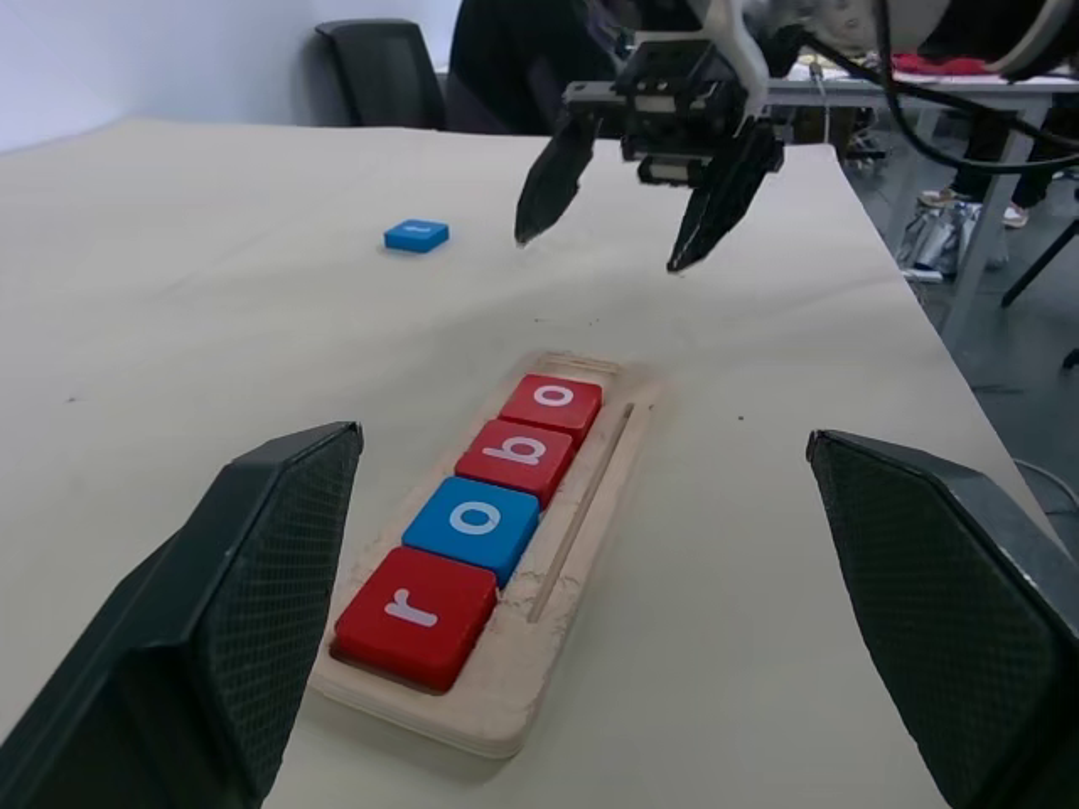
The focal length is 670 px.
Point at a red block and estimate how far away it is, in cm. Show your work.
Position in the image: (413, 622)
Edge pixels: (356, 595), (478, 636)
Span in the image = √((478 - 356)² + (636 - 595)²) = 129 px
True span ≈ 2.9 cm
Depth = focal length × true span / span in the image = 670 × 2.9 / 129 = 15.1 cm
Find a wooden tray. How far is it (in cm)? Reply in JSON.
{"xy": [484, 715], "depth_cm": 13.1}
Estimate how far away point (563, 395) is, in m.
0.237
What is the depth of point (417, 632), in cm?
14.1
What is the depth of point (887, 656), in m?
0.080
